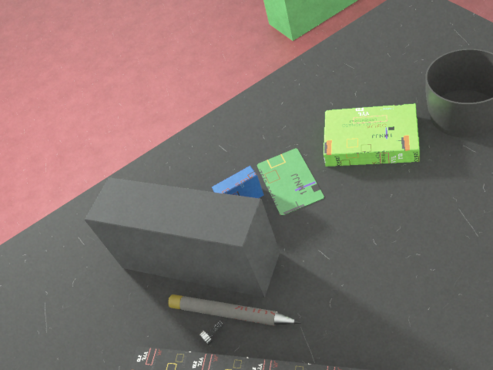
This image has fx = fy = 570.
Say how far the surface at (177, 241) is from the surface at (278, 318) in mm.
about 124 mm
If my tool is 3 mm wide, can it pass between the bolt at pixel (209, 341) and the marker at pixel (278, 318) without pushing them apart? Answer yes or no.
yes
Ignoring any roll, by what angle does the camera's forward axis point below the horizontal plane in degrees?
about 50°
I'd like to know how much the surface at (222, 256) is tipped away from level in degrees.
about 90°
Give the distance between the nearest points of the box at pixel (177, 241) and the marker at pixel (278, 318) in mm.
about 16 mm
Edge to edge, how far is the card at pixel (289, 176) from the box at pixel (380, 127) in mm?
about 19 mm
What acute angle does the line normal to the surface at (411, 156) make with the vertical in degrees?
about 90°
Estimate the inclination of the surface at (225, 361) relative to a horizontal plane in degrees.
about 0°
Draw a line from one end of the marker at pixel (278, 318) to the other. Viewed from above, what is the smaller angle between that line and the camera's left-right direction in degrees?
about 16°
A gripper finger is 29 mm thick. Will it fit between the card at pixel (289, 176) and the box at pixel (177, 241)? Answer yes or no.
yes
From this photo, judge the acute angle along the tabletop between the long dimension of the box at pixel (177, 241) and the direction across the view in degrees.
about 19°
